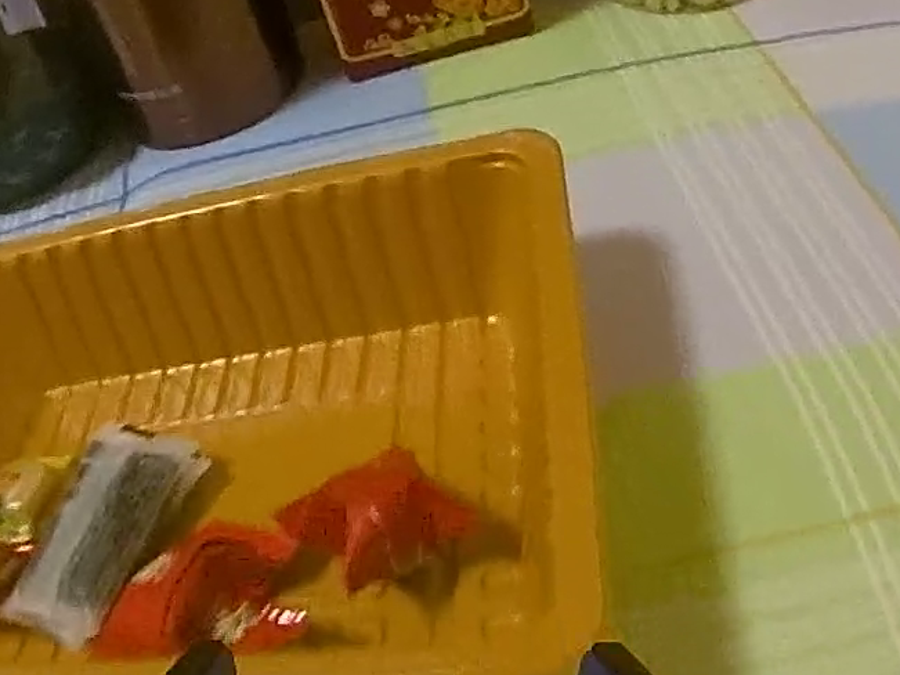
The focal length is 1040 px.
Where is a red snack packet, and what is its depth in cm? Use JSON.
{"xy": [382, 518], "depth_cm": 30.2}
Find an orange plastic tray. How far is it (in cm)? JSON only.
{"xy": [306, 324], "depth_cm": 41.0}
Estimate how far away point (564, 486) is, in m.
0.259
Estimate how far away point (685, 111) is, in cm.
46.5
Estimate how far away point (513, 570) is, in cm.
32.1
